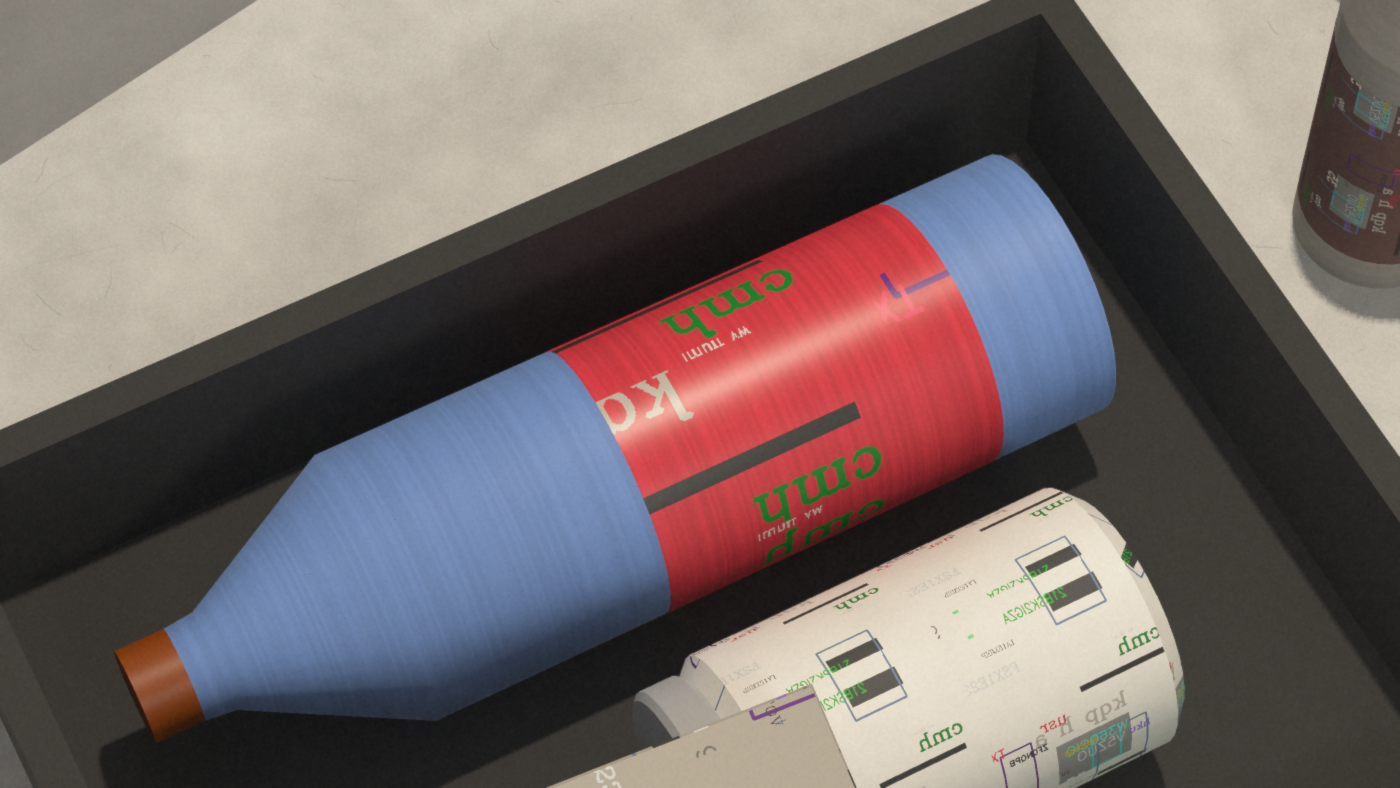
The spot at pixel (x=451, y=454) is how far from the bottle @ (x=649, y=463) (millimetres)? around 58 mm
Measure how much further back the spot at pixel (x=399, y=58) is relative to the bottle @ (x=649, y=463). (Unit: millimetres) around 181 mm
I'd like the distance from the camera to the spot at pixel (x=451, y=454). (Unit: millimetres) around 1070 mm
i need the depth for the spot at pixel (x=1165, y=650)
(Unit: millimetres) around 1053 mm
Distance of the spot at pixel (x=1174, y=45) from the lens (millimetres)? around 1253 mm
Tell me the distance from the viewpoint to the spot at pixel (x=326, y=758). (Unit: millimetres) around 1116 mm
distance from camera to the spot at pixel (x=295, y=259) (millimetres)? around 1213 mm
